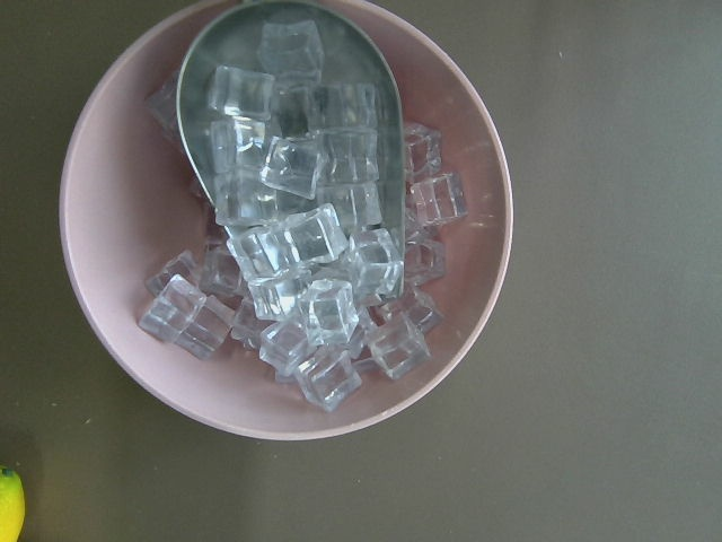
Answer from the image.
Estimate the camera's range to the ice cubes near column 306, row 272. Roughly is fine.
24 cm or so.
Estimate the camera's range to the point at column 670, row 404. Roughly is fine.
35 cm or so.
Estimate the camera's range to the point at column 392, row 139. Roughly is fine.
23 cm or so.
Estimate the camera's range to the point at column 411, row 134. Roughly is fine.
28 cm or so.
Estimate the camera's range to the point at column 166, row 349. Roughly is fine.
26 cm or so.
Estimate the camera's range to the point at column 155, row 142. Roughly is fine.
27 cm or so.
